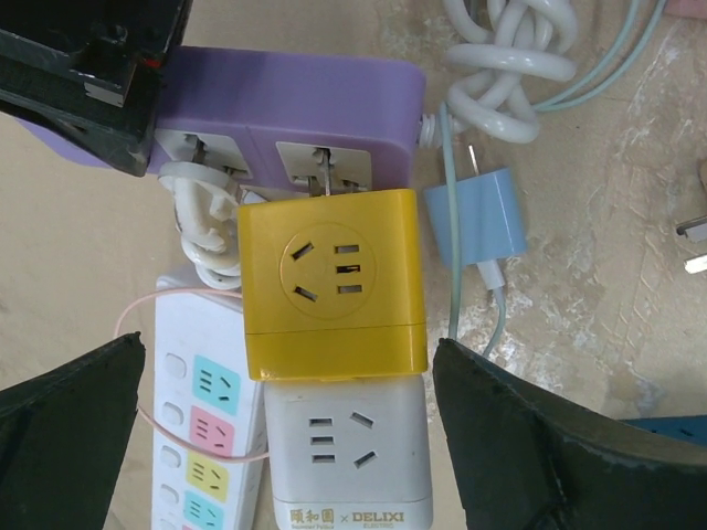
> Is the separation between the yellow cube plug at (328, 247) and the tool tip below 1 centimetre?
No
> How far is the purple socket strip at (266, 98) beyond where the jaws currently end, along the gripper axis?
0.063 metres
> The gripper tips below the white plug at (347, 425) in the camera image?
No
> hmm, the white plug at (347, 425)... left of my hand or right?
Right
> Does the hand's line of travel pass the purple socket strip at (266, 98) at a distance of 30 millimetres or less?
No
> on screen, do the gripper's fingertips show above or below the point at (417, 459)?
Above
